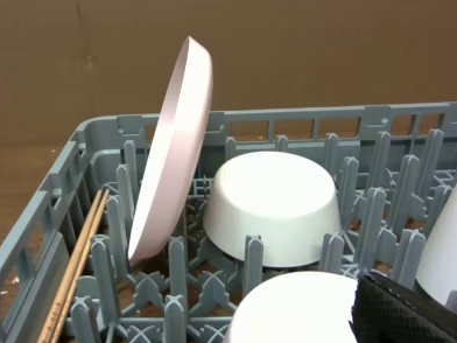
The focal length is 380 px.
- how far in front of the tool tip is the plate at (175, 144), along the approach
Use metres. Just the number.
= 0.136
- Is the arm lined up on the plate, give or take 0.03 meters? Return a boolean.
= True
